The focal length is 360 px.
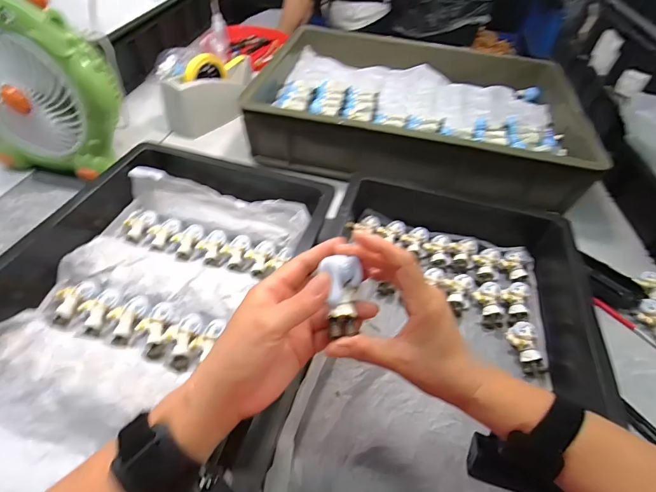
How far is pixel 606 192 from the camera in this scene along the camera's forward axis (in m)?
0.639

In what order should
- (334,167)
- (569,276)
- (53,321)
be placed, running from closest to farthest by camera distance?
(53,321) < (569,276) < (334,167)

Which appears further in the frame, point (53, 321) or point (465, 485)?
point (53, 321)

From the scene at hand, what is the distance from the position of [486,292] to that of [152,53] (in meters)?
0.854

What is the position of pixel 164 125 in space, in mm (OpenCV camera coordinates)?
(-325, -239, 710)

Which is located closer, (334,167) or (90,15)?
(334,167)

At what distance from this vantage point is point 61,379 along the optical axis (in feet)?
1.147

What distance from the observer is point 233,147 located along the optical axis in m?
0.665

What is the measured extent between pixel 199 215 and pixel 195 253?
6.1 cm

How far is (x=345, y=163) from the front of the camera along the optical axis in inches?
24.27

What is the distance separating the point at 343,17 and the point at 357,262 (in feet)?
3.701

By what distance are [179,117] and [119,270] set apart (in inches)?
13.90

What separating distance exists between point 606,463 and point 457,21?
187.4 centimetres

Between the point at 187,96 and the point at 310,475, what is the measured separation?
0.618 metres

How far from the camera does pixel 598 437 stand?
25.4 centimetres

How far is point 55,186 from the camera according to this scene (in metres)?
0.575

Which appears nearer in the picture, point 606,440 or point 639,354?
point 606,440

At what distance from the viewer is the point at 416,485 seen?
0.341 m

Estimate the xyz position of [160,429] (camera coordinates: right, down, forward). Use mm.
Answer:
(-99, 108, 211)

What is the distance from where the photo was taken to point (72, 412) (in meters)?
0.331

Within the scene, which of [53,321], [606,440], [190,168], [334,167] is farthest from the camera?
[334,167]

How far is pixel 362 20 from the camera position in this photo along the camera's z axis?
1.133 m

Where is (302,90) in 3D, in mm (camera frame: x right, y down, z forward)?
(-48, -299, 686)
